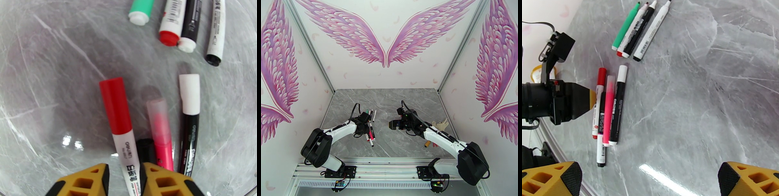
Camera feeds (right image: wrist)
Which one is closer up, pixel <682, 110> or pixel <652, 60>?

pixel <682, 110>

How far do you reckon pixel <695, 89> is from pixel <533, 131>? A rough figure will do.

approx. 68 cm

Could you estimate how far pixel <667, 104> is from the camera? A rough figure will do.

approx. 25 cm

